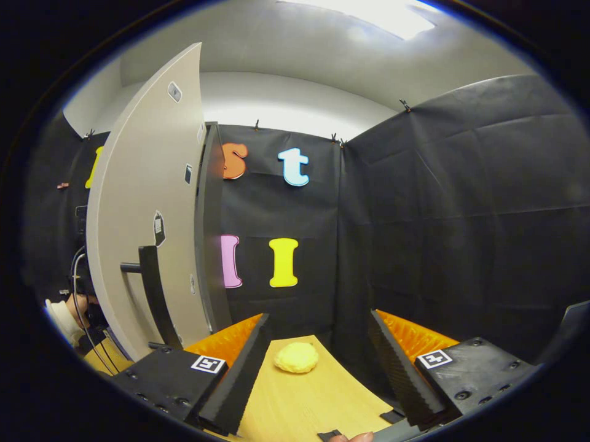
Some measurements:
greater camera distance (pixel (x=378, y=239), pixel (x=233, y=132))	Pixel (x=233, y=132)
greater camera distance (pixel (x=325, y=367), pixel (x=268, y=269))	Pixel (x=268, y=269)
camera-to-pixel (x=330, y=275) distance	100.3 centimeters
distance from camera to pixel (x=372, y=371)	63.5 centimeters
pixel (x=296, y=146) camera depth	102.1 centimeters
